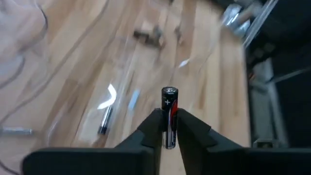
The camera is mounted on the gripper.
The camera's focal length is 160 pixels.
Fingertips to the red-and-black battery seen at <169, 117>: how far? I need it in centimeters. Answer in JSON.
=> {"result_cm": 0.7}
